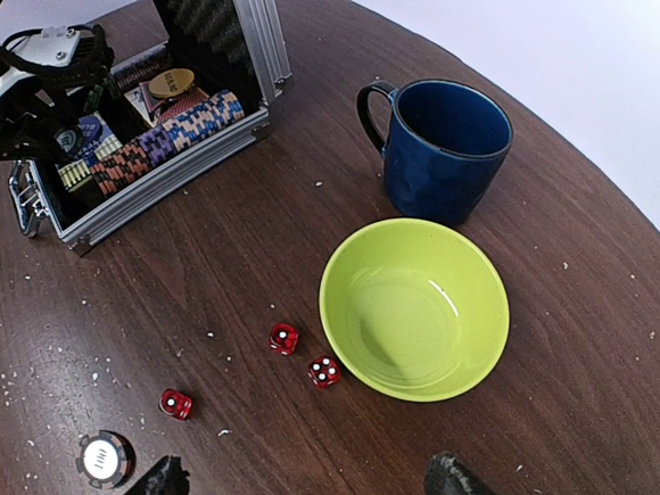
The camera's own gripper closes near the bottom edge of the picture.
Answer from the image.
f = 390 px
Prompt: which direction should the robot hand go, and how much, to face the chip seen at column 105, row 460 straight on
Response: Left: 0.129 m; down: 0.109 m

Prompt: how far left or right do the fingers have to go to be in line with the yellow-green bowl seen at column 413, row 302
Response: Right: 0.072 m

Prompt: What is the depth gap between the gripper fingertips and the chip seen at column 105, row 460, along the approach direction only?
Response: ~0.078 m

Prompt: Is the yellow-green bowl beyond where the jaws end up after a 0.066 m advance along their pointing direction?
Response: Yes

